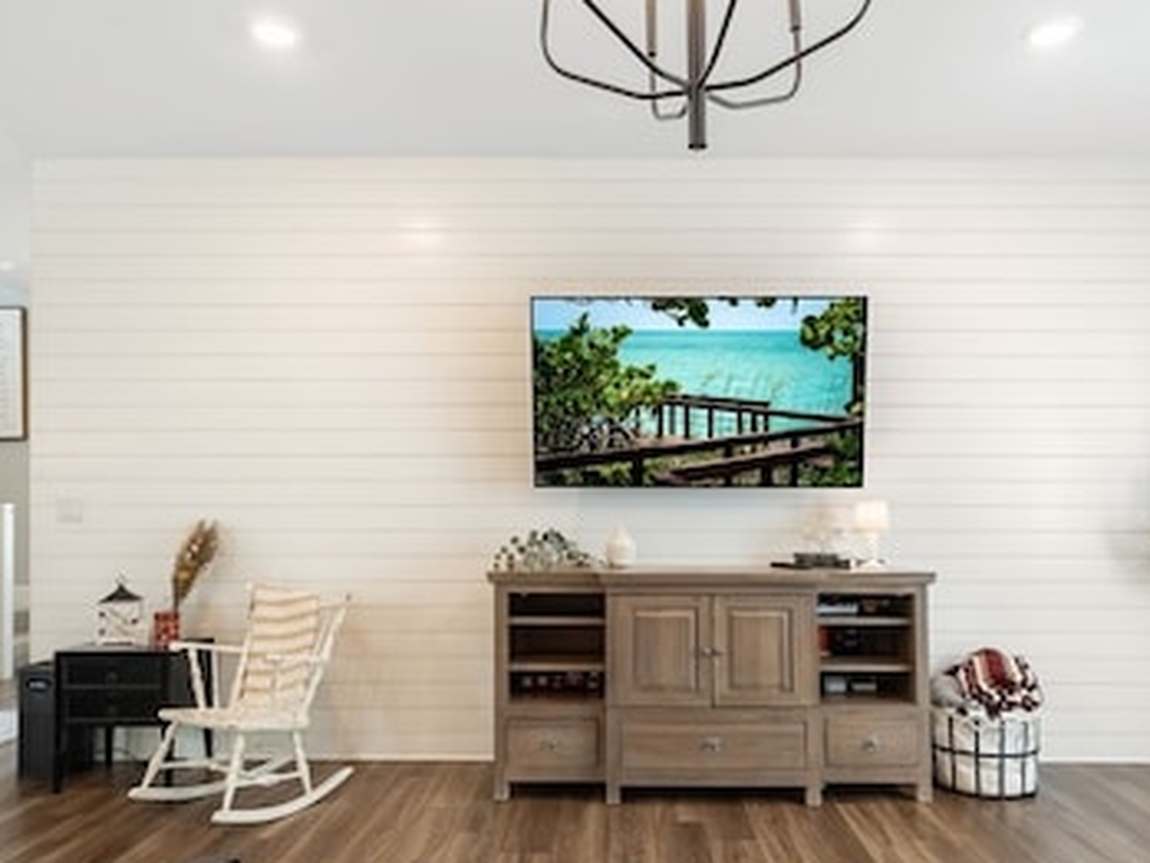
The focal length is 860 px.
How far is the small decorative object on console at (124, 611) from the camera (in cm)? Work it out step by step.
Edges: (121, 578), (121, 645)
Actual span ≈ 31.2 cm
Span in pixels = 645 - 578 = 67 px
Distance from the camera = focal length · actual span / span in pixels = 860 · 31.2 / 67 = 400.5 cm
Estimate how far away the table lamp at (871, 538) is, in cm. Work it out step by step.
Edges: (871, 500), (874, 567)
Actual span ≈ 30.1 cm
Span in pixels = √((874 - 871)² + (567 - 500)²) = 67 px
Distance from the camera = focal length · actual span / span in pixels = 860 · 30.1 / 67 = 386.4 cm
